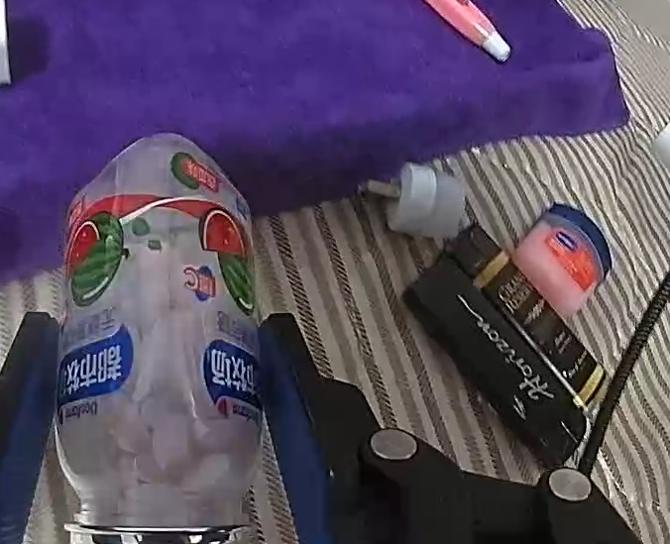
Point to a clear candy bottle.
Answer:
(158, 347)

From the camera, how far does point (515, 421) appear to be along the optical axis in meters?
0.187

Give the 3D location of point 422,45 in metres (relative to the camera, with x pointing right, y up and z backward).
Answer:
(0.044, 0.100, -0.264)

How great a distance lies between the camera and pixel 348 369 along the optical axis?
18.1cm

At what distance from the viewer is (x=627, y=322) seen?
9.26 inches

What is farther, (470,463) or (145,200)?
(470,463)

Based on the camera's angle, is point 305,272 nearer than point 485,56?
Yes

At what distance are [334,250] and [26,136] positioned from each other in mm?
107

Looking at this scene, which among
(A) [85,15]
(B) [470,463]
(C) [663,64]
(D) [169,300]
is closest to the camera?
(D) [169,300]

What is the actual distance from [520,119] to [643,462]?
5.67 inches

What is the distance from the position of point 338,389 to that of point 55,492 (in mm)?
88

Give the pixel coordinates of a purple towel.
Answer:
(185, 40)

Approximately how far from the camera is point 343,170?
0.194 metres

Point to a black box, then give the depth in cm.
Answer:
[505, 347], 19.2 cm

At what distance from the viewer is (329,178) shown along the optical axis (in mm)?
193

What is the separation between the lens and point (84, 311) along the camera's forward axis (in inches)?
3.65

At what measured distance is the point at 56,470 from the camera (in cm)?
13.7

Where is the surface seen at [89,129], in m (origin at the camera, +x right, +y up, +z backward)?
(-0.079, 0.046, -0.181)

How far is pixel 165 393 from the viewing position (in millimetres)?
87

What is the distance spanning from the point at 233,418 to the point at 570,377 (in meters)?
0.144

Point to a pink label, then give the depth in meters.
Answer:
[569, 257], 0.213 meters
